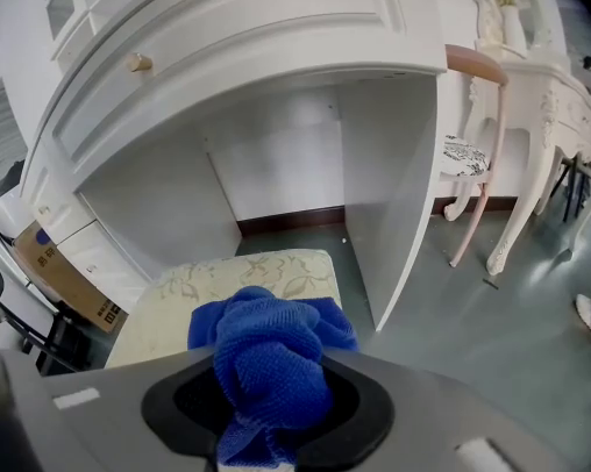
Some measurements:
**Question:** camera to the blue cloth seen at (268, 351) distance pls
**Answer:** About 6.1 cm.

**Question:** Give a pixel on any seat, and its distance along the optical axis in cm.
**Answer:** (201, 281), 16.8 cm

